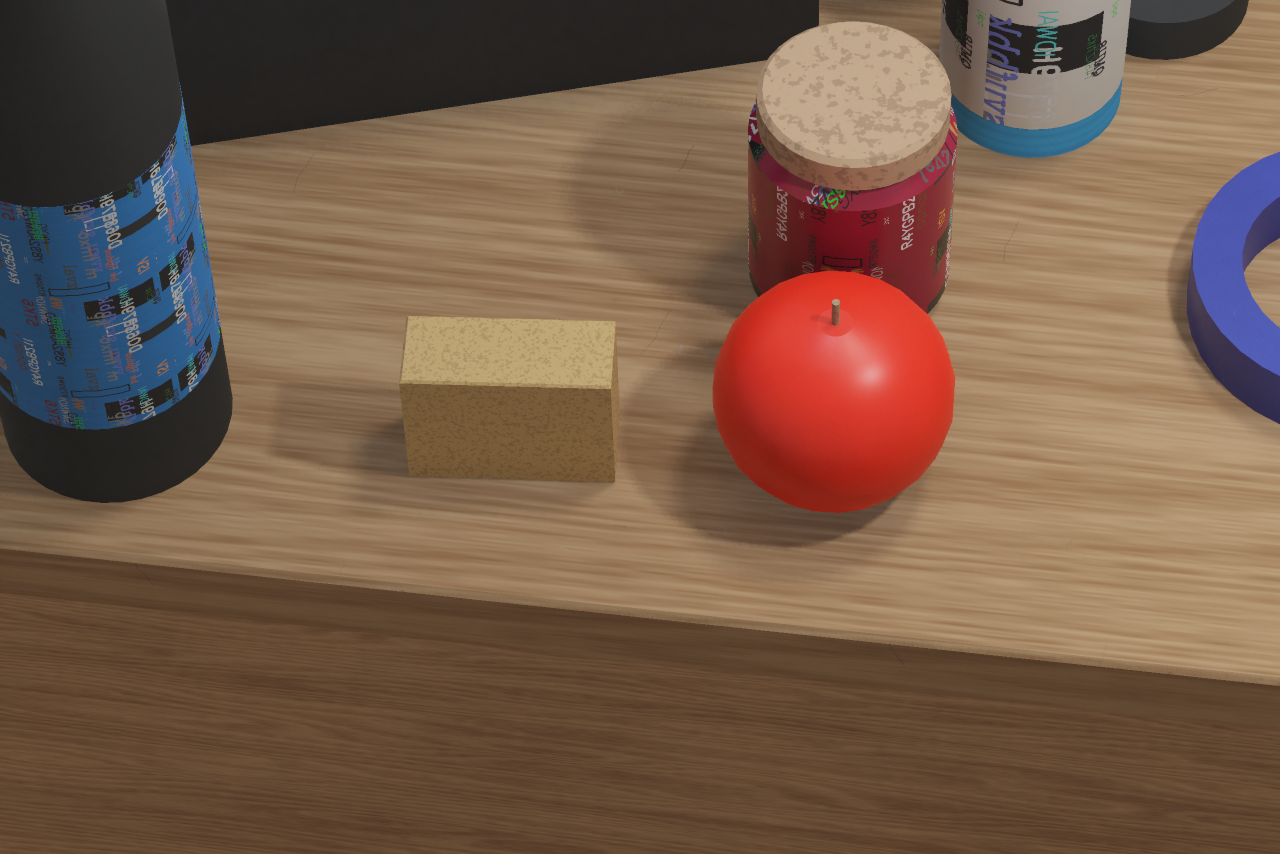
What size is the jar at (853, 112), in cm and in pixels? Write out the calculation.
Physical size: about 8.0 cm
Opposite edges: (844, 271), (859, 22)
Size in pixels = sqrt((859 - 844)^2 + (271 - 22)^2) = 249 px
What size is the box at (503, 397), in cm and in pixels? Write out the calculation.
Physical size: about 7.0 cm
Opposite edges: (400, 395), (618, 401)
Size in pixels = sqrt((618 - 400)^2 + (401 - 395)^2) = 218 px
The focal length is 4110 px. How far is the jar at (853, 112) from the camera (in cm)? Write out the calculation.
Distance = focal length * physical size / size in pixels = 4110 * 8.0 / 249 = 132.0 cm
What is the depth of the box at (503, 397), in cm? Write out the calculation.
Distance = focal length * physical size / size in pixels = 4110 * 7.0 / 218 = 132.0 cm
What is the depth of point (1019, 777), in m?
2.215
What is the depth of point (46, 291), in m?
1.251
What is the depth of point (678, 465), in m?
1.343
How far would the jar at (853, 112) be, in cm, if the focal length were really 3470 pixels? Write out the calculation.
Distance = focal length * physical size / size in pixels = 3470 * 8.0 / 249 = 111.5 cm
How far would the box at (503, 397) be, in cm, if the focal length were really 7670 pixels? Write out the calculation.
Distance = focal length * physical size / size in pixels = 7670 * 7.0 / 218 = 246.3 cm
